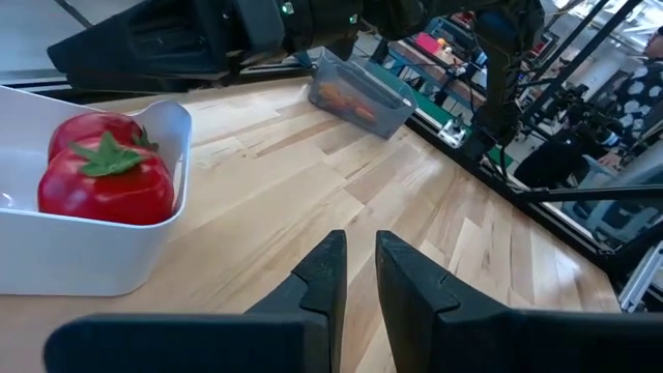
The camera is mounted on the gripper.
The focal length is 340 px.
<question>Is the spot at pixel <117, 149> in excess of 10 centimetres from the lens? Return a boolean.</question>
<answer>True</answer>
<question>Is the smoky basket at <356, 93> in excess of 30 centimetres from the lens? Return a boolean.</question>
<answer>True</answer>
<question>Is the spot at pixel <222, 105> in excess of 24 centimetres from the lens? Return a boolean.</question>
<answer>True</answer>
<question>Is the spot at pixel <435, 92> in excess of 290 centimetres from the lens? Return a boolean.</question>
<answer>False</answer>
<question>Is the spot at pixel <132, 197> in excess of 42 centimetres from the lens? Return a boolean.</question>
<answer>False</answer>
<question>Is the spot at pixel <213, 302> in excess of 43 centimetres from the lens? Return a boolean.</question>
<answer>False</answer>
